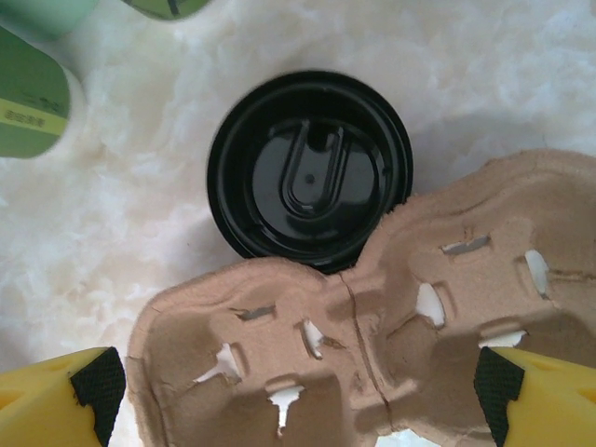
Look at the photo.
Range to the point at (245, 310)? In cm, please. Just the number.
19.3
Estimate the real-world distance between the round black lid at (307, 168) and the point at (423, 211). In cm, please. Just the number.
5.8
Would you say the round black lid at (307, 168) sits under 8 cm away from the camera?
no
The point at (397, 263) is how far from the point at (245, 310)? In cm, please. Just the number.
8.2
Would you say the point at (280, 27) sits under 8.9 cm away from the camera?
no
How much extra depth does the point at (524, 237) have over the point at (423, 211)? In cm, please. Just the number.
2.9
